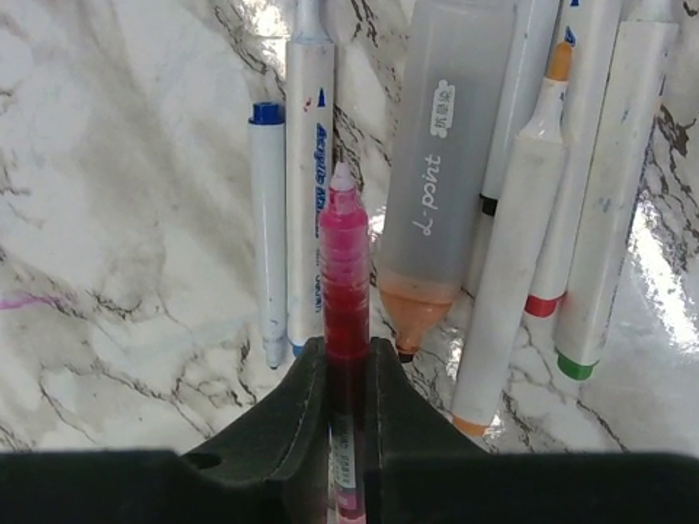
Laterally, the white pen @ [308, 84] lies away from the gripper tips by 1cm to the left.
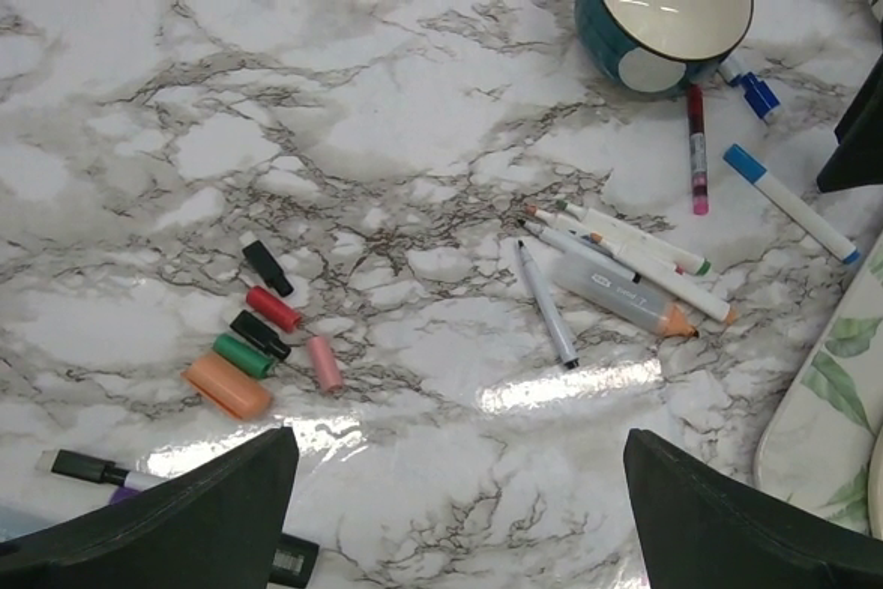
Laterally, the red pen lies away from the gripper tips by 16cm to the right.
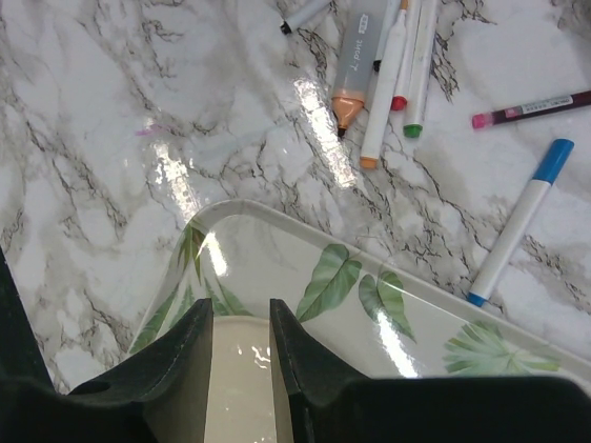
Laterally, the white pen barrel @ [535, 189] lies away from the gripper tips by 19cm to the right.
